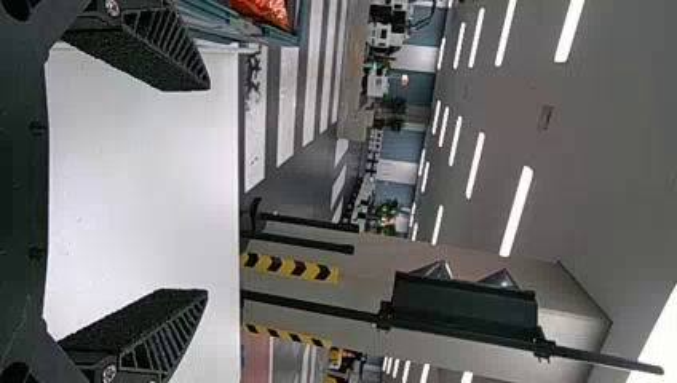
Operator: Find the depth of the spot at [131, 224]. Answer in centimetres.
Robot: 41 centimetres.
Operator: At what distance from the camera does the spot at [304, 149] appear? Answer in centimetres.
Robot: 433 centimetres.
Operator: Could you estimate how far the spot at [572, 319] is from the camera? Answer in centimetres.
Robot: 240 centimetres.
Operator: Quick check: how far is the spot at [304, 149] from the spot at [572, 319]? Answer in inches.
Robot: 124 inches.
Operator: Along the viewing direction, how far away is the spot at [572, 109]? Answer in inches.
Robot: 128 inches.
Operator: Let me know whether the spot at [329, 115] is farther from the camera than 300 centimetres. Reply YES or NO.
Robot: YES.
